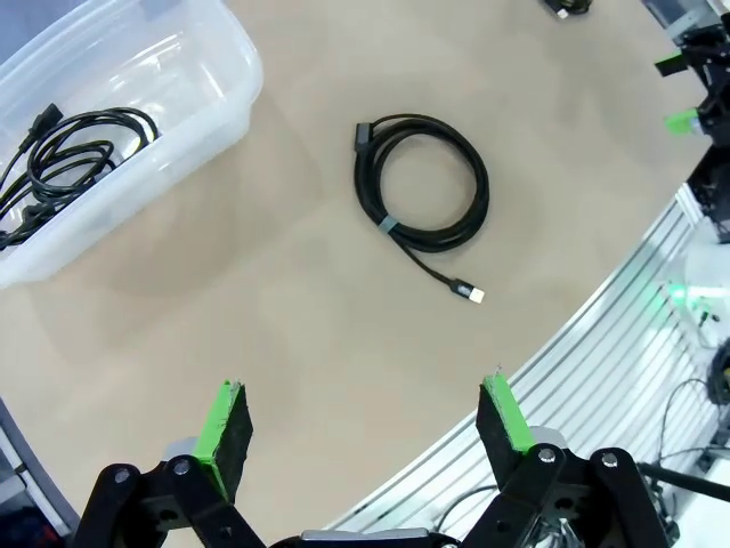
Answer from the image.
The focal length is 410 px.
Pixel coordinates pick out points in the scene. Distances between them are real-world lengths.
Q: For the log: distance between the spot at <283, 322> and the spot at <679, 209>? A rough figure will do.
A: ~80 cm
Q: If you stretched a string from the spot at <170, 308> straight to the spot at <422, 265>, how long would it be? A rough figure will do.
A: ~26 cm
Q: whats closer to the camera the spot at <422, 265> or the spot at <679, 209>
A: the spot at <422, 265>
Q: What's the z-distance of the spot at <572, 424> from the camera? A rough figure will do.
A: ~59 cm
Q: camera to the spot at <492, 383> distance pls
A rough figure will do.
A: ~13 cm
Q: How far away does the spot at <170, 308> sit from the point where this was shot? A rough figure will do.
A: ~38 cm
